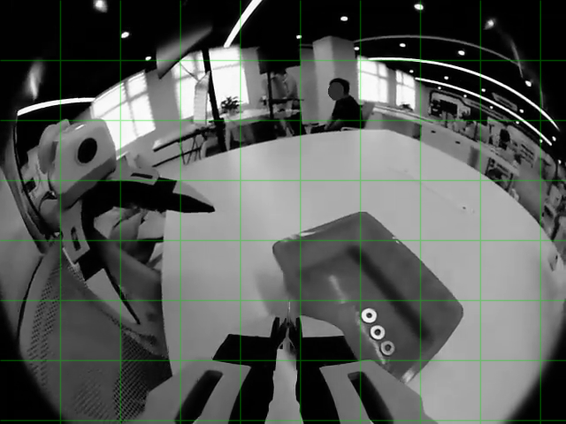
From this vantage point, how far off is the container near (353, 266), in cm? Approximately 21 centimetres.
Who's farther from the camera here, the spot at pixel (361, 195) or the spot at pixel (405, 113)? The spot at pixel (405, 113).
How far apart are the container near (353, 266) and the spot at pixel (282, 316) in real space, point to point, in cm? Approximately 10 centimetres.
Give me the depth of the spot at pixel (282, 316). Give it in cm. Approximately 18 centimetres.
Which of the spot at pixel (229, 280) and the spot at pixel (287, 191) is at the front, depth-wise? The spot at pixel (229, 280).
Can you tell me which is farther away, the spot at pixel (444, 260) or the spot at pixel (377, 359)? The spot at pixel (444, 260).
